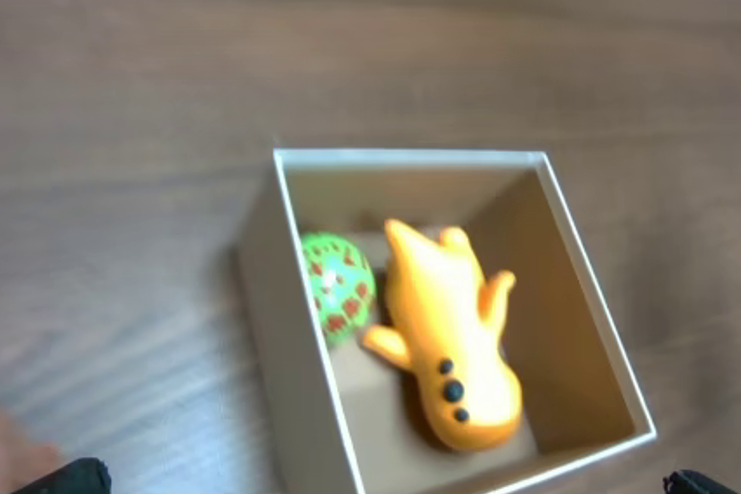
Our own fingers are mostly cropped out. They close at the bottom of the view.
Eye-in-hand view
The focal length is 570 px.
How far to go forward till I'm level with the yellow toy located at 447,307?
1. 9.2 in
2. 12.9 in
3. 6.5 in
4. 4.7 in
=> 1. 9.2 in
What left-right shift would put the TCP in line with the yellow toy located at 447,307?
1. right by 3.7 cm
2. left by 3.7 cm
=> 1. right by 3.7 cm
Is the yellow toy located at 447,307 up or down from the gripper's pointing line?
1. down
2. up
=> 1. down
